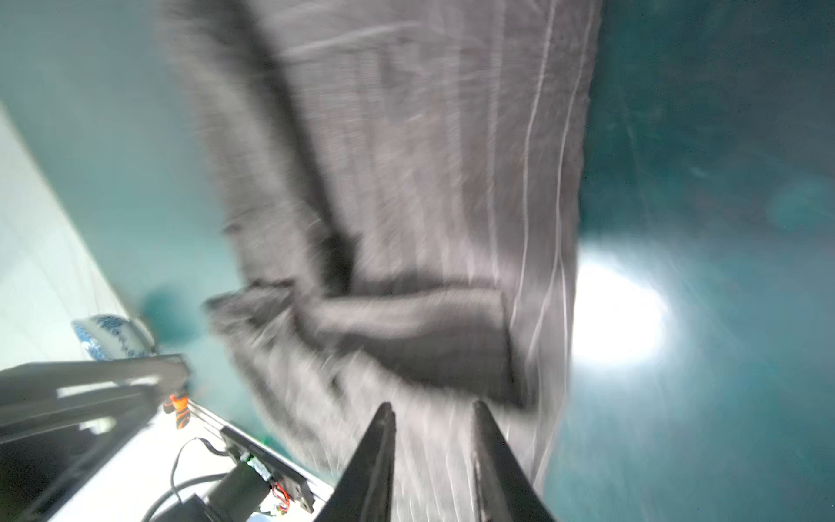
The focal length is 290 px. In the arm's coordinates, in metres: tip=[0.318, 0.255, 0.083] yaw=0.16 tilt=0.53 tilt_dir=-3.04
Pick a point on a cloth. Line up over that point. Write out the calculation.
Cloth: at (392, 120)
Spot straight below the gripper: (480, 319)
Offset right in the picture ≈ -0.045 m
Offset up in the picture ≈ 0.081 m
Picture right, in the arm's axes = (cos(yaw), sin(yaw)) = (cos(0.16), sin(0.16)) = (0.987, 0.159)
Picture up, in the arm's axes = (-sin(yaw), cos(yaw)) = (-0.159, 0.987)
Move = offset right × picture right + offset up × picture up = -0.045 × (0.987, 0.159) + 0.081 × (-0.159, 0.987) = (-0.057, 0.073) m
Goal = tip + move = (0.318, 0.255) + (-0.057, 0.073) = (0.261, 0.328) m
Length of the move = √((-0.057)² + 0.073²) = 0.093 m
Lined up already (within 0.02 m)? 0.093 ≥ 0.02, so no
